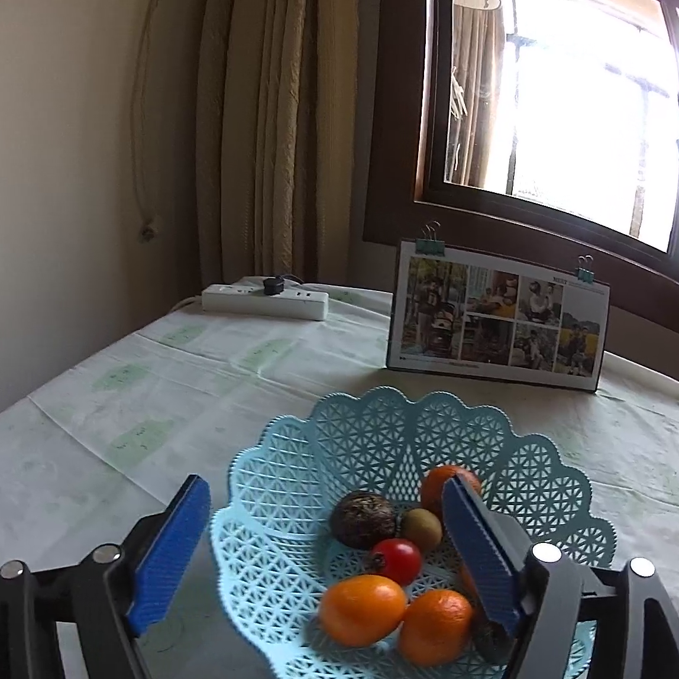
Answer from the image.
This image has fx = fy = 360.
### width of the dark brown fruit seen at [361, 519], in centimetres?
3.8 centimetres

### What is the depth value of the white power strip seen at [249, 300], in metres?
0.499 metres

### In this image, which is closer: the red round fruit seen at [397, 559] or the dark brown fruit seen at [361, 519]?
the red round fruit

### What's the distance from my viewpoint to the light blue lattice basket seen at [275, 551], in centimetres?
17.7 centimetres

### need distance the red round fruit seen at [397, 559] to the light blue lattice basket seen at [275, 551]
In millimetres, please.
64 millimetres

